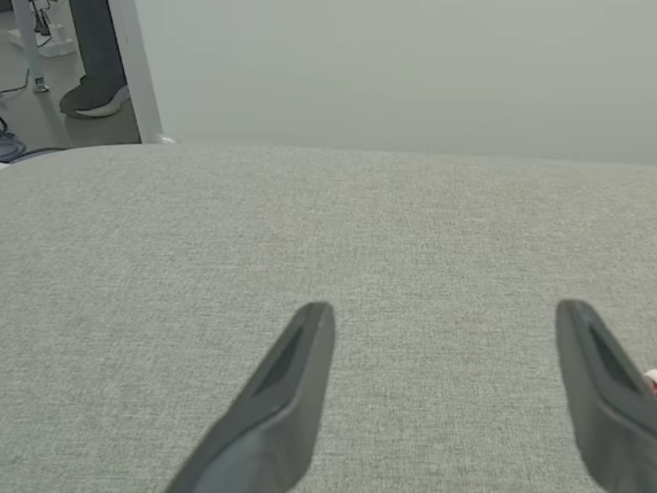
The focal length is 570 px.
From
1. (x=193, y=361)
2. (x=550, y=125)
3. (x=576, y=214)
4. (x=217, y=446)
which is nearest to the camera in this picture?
(x=217, y=446)

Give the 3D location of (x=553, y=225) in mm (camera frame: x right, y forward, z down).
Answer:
(145, 347, -14)

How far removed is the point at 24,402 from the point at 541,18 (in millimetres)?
593

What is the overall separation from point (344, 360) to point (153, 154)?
11.06 inches

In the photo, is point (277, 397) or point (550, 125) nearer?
point (277, 397)

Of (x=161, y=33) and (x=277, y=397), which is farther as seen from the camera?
(x=161, y=33)

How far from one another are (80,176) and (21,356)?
0.623ft

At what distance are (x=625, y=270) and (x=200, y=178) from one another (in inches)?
11.55

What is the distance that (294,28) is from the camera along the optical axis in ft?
2.138

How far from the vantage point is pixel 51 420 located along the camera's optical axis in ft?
0.822

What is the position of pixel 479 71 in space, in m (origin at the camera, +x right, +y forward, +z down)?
(0.176, 0.645, -0.204)

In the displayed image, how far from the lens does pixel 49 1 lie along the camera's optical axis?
2039mm

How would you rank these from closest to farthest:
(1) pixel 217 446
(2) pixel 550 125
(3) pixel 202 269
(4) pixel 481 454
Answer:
(1) pixel 217 446, (4) pixel 481 454, (3) pixel 202 269, (2) pixel 550 125

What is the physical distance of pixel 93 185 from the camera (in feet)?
1.389

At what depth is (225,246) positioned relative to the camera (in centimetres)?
34.4

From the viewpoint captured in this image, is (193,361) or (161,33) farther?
(161,33)

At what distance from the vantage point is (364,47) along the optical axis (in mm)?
651

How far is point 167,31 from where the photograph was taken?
2.230 feet

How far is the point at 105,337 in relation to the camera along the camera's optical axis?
0.288 m

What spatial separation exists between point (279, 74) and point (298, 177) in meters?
0.308

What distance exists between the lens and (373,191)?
0.394 m

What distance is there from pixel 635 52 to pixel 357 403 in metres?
0.571

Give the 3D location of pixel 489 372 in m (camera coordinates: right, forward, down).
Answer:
(0.075, 0.251, 0.059)
